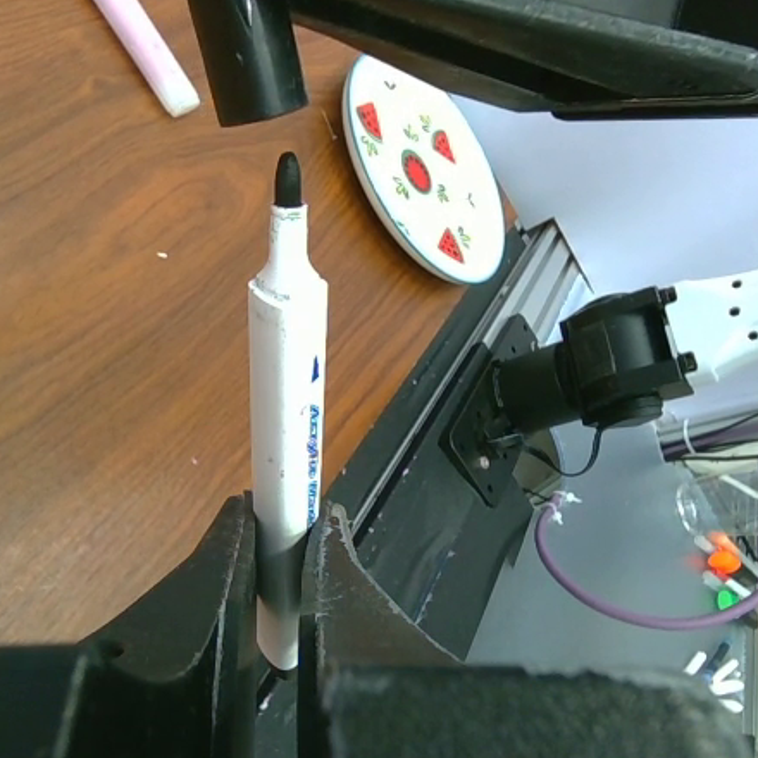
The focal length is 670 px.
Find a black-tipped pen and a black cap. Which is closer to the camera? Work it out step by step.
Black-tipped pen: pixel (286, 433), depth ≈ 11.3 cm
Black cap: pixel (245, 55), depth ≈ 8.4 cm
Comparison: 8.4 < 11.3
Closer: black cap
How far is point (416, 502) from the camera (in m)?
0.445
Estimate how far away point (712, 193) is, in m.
0.661
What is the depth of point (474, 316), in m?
0.582
